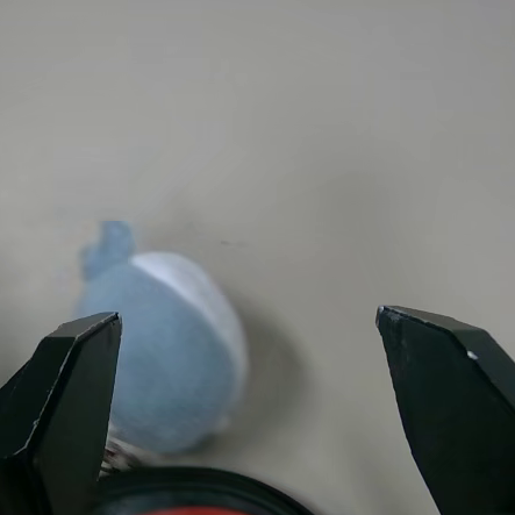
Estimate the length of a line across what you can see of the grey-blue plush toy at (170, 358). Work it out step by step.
Real size ≈ 8.2 cm
Edges: (139, 253), (195, 443)
Size in pixels = √((195 − 139)² + (443 − 253)²) = 198 px
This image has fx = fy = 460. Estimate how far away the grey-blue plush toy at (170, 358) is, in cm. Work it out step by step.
Distance from the camera = focal length × real size / size in pixels = 460 × 8.2 / 198 = 19.1 cm
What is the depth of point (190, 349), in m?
0.178
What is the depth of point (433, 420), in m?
0.080
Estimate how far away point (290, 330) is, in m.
0.222
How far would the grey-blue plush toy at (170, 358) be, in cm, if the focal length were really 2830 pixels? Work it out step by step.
Distance from the camera = focal length × real size / size in pixels = 2830 × 8.2 / 198 = 117.2 cm
